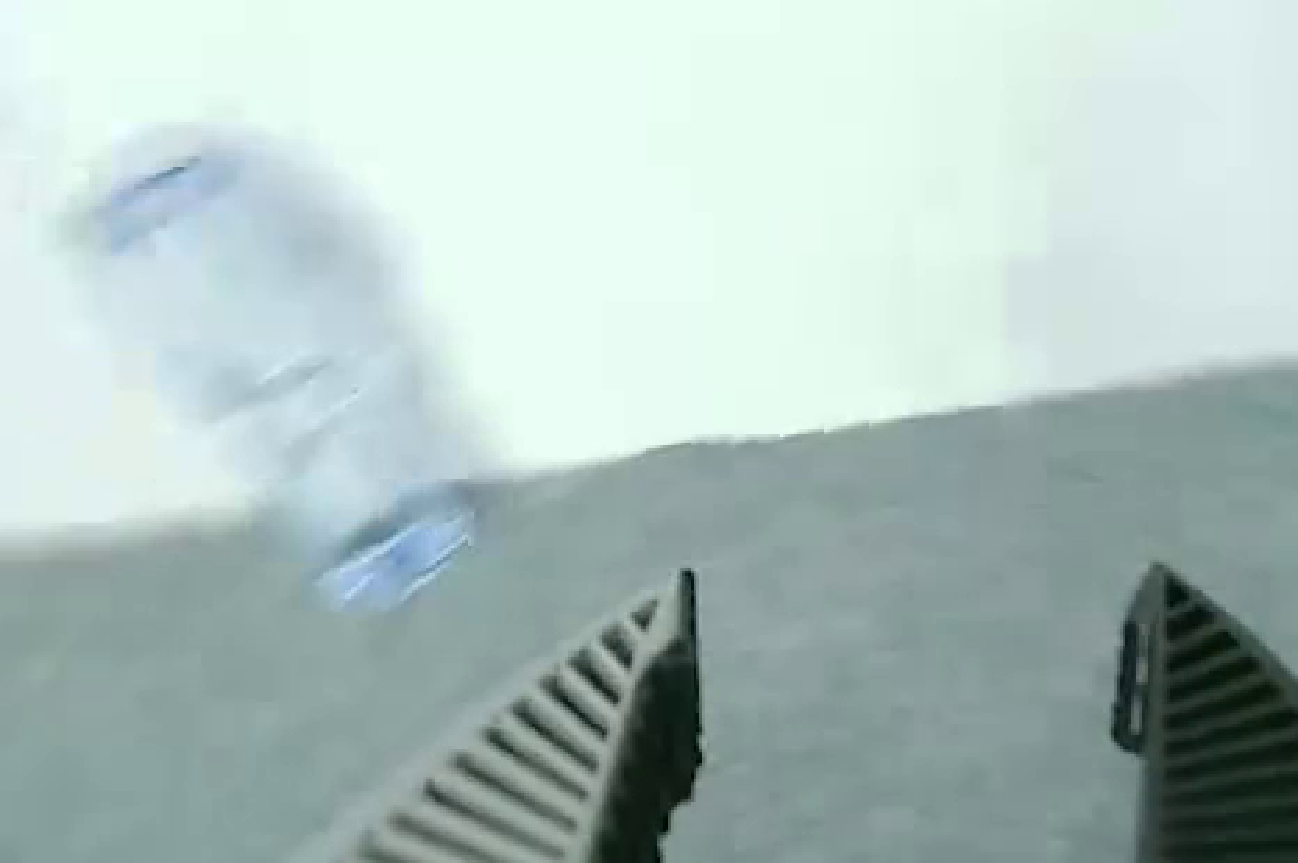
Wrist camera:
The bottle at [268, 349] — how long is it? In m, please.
Approximately 0.213 m.
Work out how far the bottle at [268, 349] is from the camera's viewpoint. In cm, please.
It's about 50.6 cm away.
